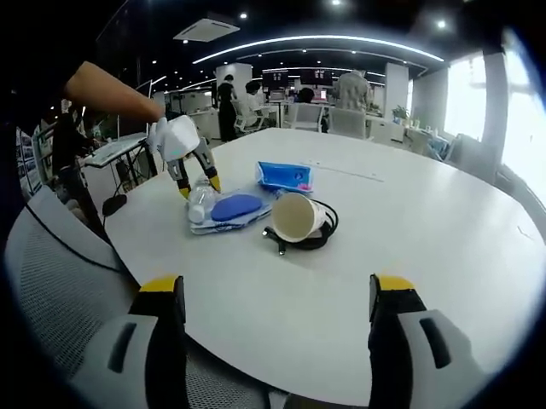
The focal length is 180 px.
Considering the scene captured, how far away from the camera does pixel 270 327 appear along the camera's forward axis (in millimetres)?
175

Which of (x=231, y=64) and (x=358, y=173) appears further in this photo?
(x=231, y=64)

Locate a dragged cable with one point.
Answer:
(311, 239)

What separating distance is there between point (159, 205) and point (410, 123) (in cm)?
373.0

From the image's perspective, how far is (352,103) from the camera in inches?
85.20

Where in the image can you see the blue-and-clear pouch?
(284, 175)

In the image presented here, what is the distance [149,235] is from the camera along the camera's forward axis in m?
0.306

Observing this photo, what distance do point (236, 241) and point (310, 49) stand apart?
5.662m

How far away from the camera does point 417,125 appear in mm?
2357

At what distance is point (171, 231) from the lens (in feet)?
1.052

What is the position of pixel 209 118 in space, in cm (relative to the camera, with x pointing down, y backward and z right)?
(-217.7, -412.6, -173.3)

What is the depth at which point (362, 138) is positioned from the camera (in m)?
1.843

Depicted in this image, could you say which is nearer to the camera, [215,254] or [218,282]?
[218,282]

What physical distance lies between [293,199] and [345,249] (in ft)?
0.414

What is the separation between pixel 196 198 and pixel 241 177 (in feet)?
0.687

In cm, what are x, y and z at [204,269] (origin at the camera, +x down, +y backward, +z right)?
(10.6, -24.9, -11.0)

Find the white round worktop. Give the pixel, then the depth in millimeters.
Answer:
(409, 247), 264 millimeters

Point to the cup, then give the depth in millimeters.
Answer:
(294, 217), 260 millimeters

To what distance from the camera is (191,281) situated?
0.228 m

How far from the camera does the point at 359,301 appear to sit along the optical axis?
7.71 inches

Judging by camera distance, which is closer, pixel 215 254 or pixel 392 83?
pixel 215 254
